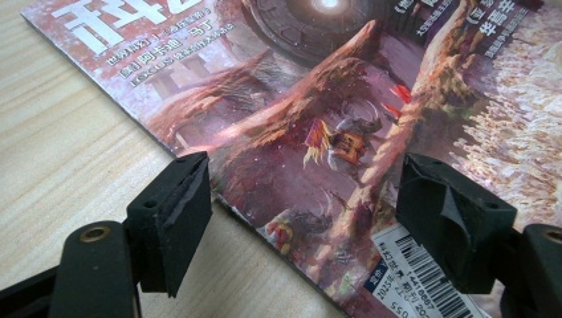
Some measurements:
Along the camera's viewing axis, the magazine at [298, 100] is 0.126 m out.
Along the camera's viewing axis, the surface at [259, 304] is 0.092 m out.
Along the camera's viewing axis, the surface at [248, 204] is 0.101 m out.
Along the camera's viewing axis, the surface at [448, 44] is 0.152 m out.
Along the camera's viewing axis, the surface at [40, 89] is 0.127 m out.
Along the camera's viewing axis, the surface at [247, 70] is 0.132 m out.
